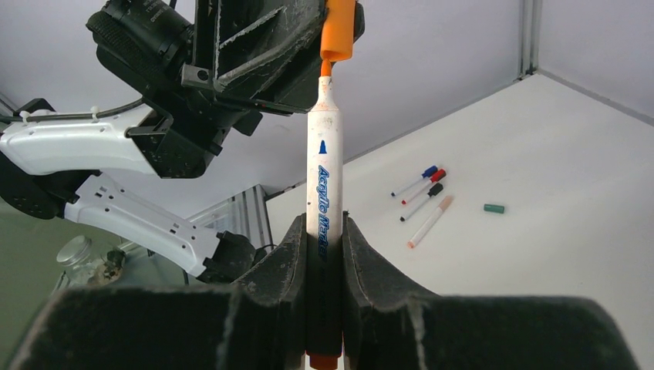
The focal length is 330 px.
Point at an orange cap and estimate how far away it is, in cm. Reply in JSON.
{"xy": [337, 42], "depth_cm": 12.2}
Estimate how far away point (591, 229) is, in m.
0.478
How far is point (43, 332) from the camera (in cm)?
3.2
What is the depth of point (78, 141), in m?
0.325
